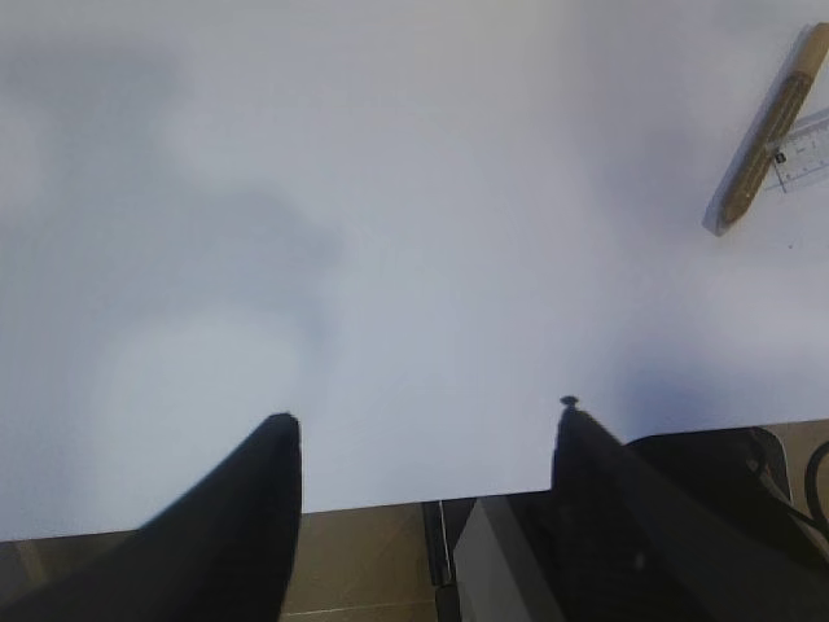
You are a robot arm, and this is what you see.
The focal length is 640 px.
[request] From the wrist camera view, how far is the ruler from the fingertips, in cm? Tell me briefly.
[reply] approx 33.7cm
